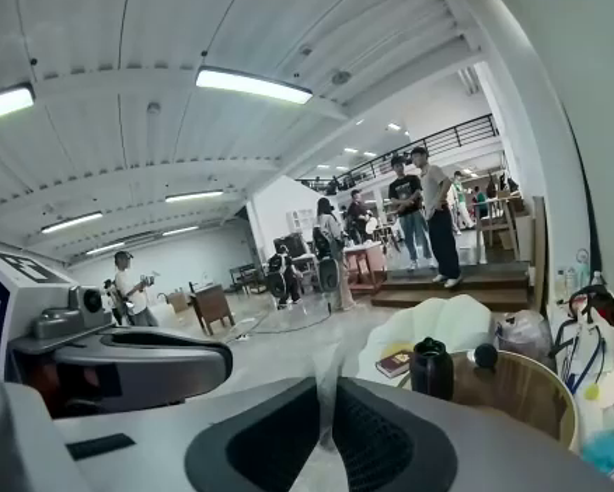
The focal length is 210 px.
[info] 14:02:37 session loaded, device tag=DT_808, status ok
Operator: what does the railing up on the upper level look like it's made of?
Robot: dark metal
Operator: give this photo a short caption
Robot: people hanging out in a bright, high-ceilinged room, seen from a gripper's camera.
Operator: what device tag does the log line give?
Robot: DT_808
Operator: Please report the distance between the lens and pixel (182, 285). Use cm.
Robot: 534 cm
Operator: What's the distance to the spot at pixel (431, 369) from the camera position (cm)?
Robot: 46 cm
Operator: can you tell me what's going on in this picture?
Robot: a wide, distorted view from a gripper shows a big white room where several people are standing around, some on a raised wooden step, with a round table and a cushioned white seat closer to the camera.
Operator: For the log: distance between the spot at pixel (431, 369) and pixel (424, 295) (cm)?
Robot: 213 cm
